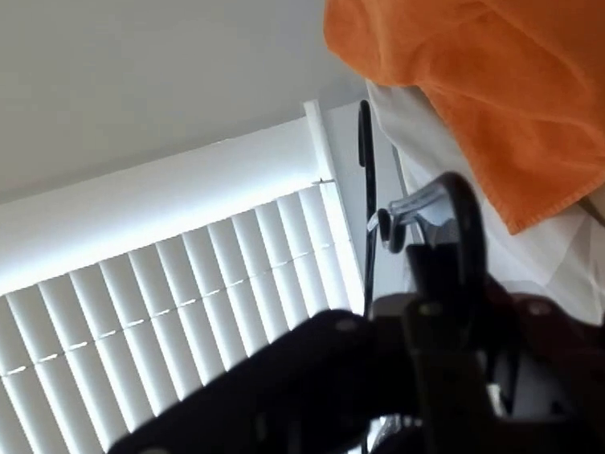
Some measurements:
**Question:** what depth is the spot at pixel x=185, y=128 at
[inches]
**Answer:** 39.1 inches

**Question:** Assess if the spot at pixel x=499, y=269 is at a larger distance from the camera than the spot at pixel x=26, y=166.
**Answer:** No

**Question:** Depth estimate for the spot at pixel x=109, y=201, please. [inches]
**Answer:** 35.9 inches

